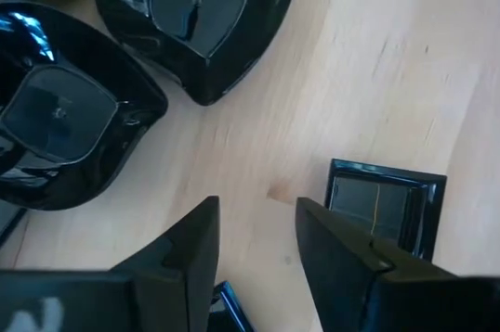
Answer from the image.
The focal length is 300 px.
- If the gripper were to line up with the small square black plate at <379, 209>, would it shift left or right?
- right
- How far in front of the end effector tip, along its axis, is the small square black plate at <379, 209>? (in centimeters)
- roughly 5.2 cm
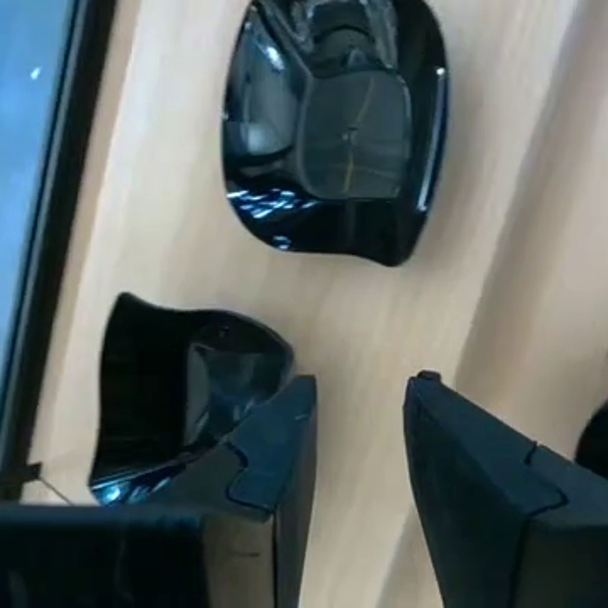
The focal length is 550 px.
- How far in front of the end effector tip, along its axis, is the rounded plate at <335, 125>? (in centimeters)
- roughly 9.1 cm
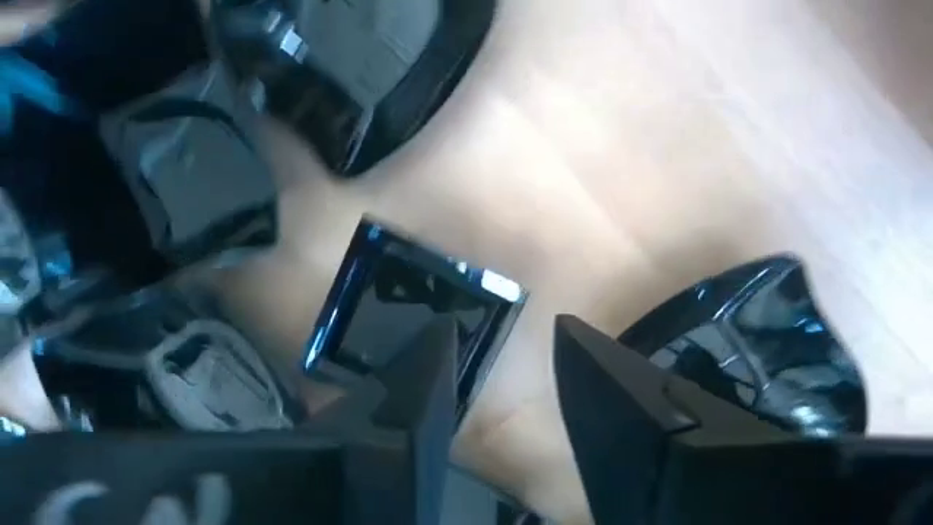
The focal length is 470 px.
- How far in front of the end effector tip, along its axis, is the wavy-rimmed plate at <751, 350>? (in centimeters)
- roughly 2.2 cm
